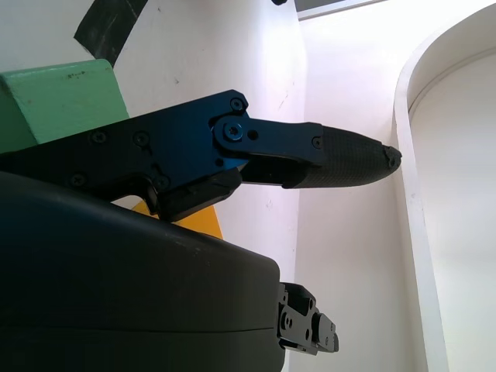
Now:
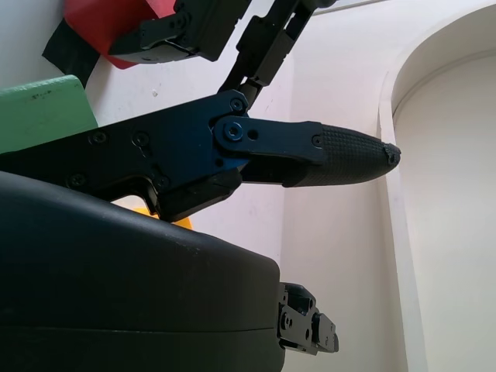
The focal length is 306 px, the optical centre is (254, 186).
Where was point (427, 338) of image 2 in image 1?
[446, 336]
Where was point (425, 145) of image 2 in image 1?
[442, 141]
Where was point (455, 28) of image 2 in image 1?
[473, 21]
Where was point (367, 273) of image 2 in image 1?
[384, 271]
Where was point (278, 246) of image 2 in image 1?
[293, 242]
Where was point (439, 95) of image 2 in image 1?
[456, 91]
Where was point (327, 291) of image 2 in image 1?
[342, 288]
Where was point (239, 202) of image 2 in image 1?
[256, 195]
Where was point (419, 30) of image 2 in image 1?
[435, 25]
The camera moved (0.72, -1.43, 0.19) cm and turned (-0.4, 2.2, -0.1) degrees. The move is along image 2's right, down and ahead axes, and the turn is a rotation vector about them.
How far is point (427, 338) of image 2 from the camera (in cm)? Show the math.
In image 1: (446, 336)
Lens distortion: small
Corrected for the turn = (446, 336) rotated by (0.4, -2.2, 0.1) degrees = (429, 330)
Parallax in y = 330 - 338 = -8 px, too small to triangulate
Depth by eye ≈ 66.7 cm
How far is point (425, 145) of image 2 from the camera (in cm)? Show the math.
In image 1: (442, 141)
Lens distortion: small
Corrected for the turn = (442, 141) rotated by (0.4, -2.2, 0.1) degrees = (426, 140)
Parallax in y = 140 - 145 = -5 px, too small to triangulate
Depth by eye ≈ 91.9 cm
